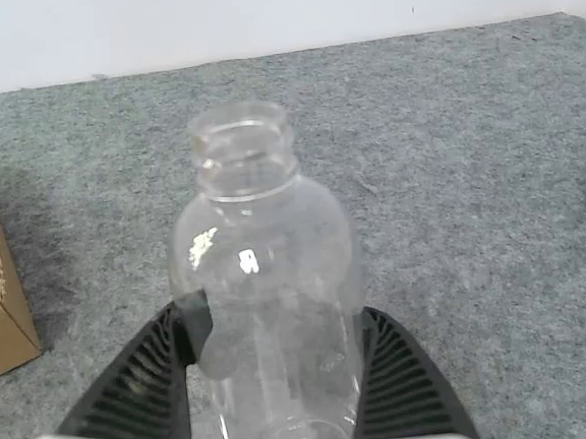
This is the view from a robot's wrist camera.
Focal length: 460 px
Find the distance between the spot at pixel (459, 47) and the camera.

50cm

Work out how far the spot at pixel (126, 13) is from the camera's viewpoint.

43cm

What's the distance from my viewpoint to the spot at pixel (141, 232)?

32cm

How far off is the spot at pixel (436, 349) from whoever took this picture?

26cm

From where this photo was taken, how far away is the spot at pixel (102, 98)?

44cm

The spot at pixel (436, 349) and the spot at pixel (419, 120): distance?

22cm

